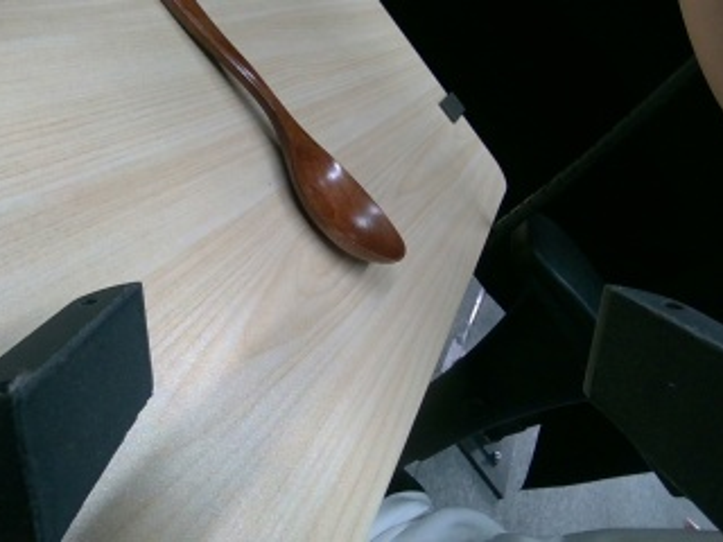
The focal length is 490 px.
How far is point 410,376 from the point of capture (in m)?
0.207

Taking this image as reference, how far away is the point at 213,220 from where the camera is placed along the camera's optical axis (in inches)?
6.52

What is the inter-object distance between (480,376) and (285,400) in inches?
11.60

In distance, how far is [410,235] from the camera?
26.3 centimetres

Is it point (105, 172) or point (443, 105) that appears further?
point (443, 105)

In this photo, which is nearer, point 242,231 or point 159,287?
point 159,287

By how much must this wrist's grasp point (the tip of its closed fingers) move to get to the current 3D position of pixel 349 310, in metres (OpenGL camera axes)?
(-0.006, -0.008, -0.083)

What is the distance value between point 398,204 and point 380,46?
0.164 m

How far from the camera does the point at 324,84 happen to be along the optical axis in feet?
0.894

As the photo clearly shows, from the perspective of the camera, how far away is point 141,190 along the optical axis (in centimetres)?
14.9

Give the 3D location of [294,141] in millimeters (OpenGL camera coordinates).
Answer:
(-28, 54, -204)

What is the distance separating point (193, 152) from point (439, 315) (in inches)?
5.51

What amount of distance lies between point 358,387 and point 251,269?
2.27 inches

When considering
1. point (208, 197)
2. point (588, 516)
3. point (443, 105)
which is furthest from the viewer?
point (588, 516)

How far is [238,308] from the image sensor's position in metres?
0.156

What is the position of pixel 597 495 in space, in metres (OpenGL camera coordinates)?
(0.791, -0.756, -1.700)

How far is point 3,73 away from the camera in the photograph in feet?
0.433

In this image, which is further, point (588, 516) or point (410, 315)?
point (588, 516)

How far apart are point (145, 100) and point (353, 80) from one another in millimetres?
165

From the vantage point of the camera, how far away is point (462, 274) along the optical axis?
0.288m

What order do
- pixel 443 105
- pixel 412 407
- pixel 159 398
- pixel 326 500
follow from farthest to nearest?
pixel 443 105, pixel 412 407, pixel 326 500, pixel 159 398

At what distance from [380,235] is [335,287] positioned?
0.103ft

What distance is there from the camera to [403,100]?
1.147ft

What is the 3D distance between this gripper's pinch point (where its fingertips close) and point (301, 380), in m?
0.060

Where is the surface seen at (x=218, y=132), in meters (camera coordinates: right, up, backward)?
(-0.056, 0.055, -0.189)

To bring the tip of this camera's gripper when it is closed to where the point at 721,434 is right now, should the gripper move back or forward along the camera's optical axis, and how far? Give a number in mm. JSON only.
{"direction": "back", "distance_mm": 42}

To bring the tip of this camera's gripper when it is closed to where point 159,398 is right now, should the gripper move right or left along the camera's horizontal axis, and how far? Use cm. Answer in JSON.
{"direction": "left", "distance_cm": 5.4}
